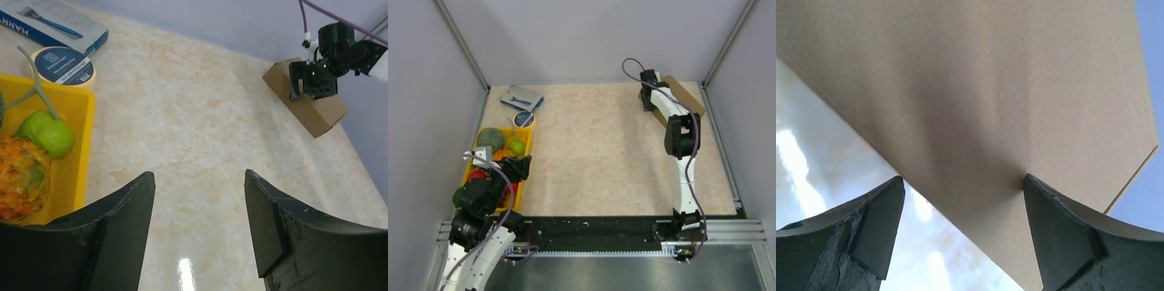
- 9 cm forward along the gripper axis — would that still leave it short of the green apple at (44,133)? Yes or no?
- Yes.
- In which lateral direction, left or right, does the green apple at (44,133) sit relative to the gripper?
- Left.
